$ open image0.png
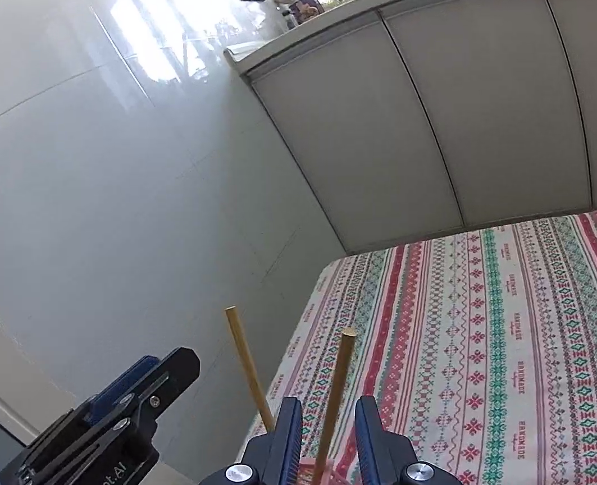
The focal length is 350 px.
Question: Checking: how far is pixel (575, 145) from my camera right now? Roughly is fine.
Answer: 655 mm.

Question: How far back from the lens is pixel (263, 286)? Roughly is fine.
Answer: 780 mm.

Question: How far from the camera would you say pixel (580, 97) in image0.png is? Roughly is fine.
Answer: 586 mm.

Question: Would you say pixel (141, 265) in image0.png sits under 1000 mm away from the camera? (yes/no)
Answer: Yes.

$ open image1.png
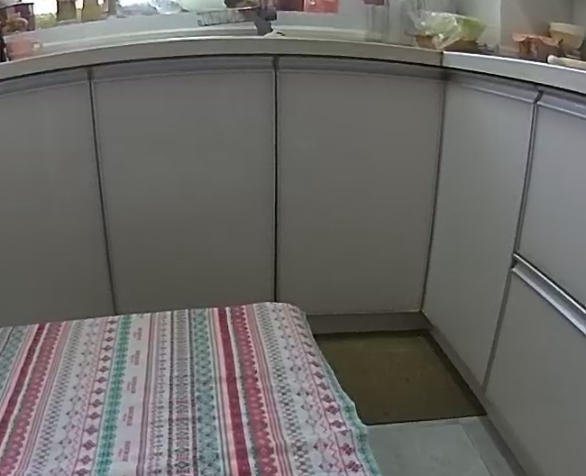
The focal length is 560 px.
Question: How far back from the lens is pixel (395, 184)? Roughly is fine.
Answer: 1367 mm.

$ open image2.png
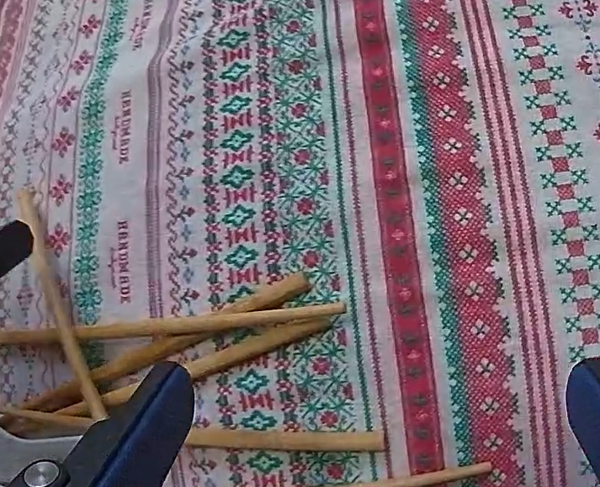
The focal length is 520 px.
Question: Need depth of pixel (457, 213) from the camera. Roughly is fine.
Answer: 193 mm.

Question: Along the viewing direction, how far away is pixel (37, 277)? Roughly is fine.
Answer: 272 mm.

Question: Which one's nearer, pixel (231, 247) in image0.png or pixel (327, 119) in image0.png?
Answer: Pixel (231, 247) in image0.png.

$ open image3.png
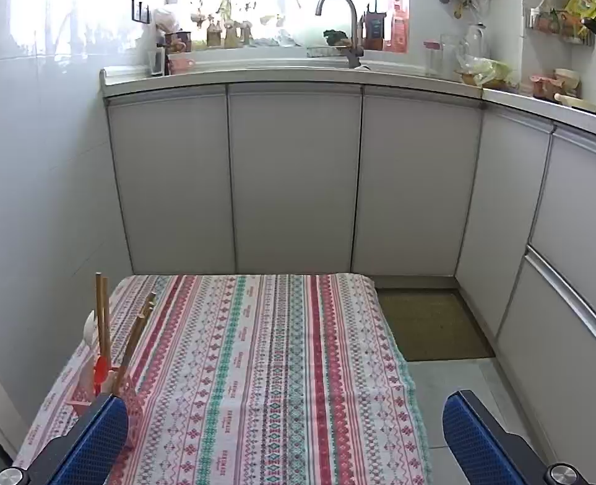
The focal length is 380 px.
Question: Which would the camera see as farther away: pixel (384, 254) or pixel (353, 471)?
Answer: Pixel (384, 254).

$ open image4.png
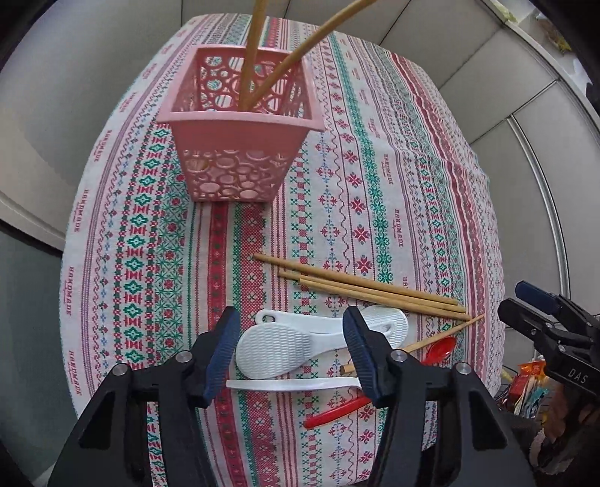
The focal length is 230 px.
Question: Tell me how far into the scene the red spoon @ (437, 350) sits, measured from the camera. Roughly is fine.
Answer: 201 mm.

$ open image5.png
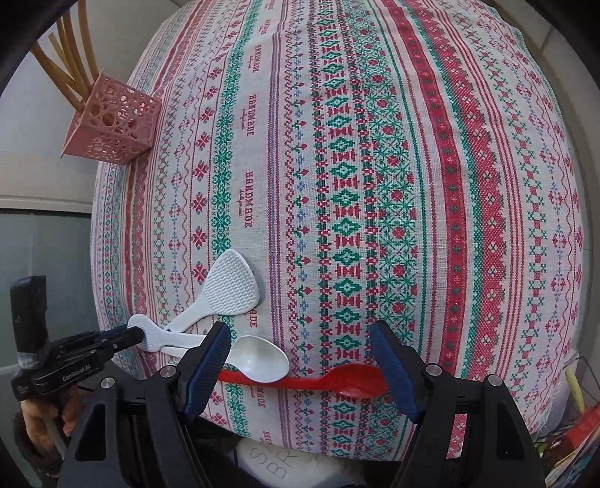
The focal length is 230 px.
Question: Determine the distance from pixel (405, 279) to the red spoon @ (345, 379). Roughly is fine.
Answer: 73 mm.

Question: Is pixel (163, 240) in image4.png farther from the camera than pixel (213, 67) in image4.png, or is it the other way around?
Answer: Pixel (163, 240) in image4.png.

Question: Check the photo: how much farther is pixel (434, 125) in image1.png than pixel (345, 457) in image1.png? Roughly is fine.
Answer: 735 mm.

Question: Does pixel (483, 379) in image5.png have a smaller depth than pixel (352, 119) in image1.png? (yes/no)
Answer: Yes.

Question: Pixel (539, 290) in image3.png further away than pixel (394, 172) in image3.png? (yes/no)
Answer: No.

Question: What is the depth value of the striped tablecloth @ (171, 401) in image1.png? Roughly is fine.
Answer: 692 mm.

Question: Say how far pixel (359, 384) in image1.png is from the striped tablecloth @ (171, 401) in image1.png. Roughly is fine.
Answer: 700 mm.

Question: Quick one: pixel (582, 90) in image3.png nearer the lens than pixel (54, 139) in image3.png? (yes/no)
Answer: No.

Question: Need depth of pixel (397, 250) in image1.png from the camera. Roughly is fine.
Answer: 1426 mm.

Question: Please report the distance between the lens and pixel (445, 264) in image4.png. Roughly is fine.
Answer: 235 mm.

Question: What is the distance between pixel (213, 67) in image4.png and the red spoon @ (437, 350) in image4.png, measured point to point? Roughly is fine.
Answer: 324 mm.

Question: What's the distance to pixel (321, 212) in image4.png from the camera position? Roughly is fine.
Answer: 202 mm.

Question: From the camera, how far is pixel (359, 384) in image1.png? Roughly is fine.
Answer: 1299 mm.

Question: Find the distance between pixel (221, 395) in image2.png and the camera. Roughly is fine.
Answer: 218 mm.

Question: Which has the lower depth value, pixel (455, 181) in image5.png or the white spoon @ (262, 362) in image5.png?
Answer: Pixel (455, 181) in image5.png.

